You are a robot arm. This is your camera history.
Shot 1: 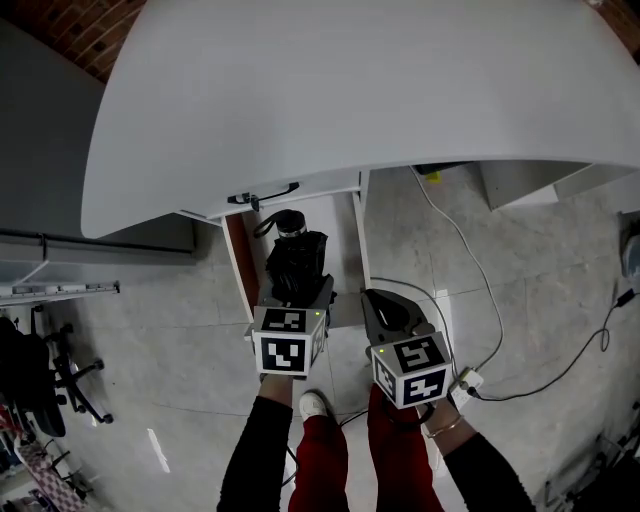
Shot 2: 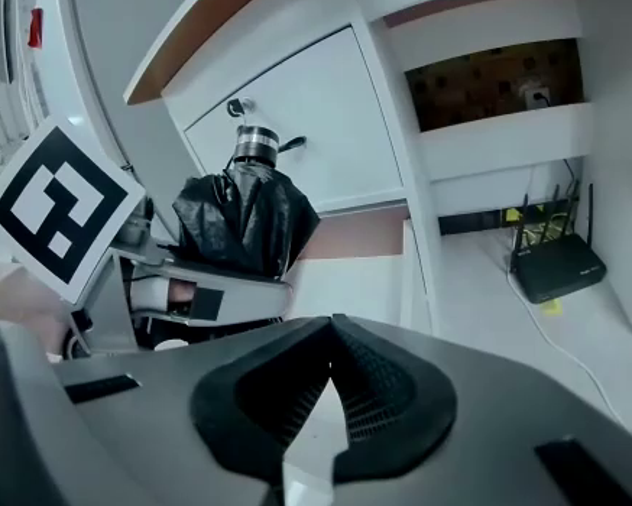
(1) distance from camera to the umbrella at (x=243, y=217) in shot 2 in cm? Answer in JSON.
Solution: {"answer_cm": 15.5}
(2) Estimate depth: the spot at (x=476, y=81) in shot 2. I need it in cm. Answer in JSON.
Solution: {"answer_cm": 41.8}
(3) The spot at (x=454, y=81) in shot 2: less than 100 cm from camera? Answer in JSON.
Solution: {"answer": true}
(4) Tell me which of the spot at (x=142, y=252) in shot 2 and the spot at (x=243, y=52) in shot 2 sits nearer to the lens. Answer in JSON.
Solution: {"answer": "spot at (x=142, y=252) in shot 2"}
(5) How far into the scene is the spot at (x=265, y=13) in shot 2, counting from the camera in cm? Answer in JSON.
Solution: {"answer_cm": 13.7}
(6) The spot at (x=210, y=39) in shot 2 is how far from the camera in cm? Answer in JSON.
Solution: {"answer_cm": 17.2}
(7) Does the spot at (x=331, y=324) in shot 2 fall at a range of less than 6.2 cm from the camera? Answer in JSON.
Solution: {"answer": false}
